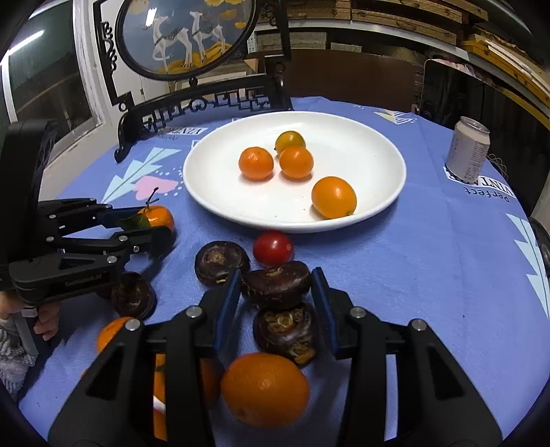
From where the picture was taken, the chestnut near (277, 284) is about 11 centimetres away.
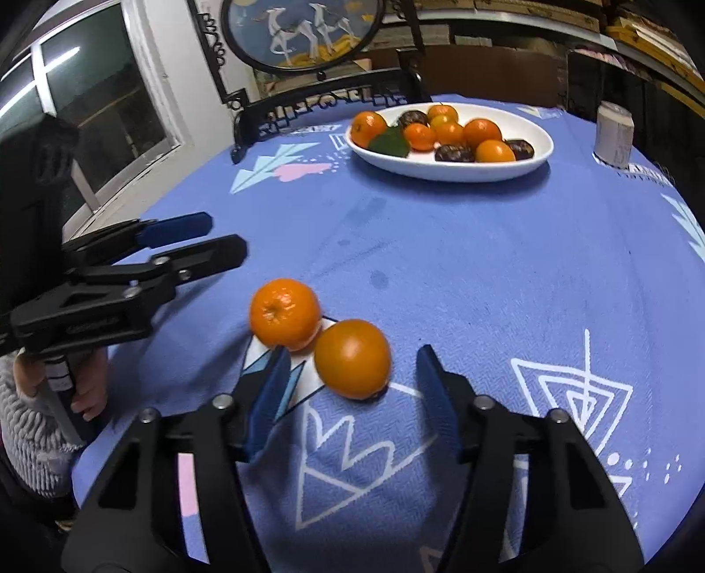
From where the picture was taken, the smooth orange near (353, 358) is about 11 centimetres away.
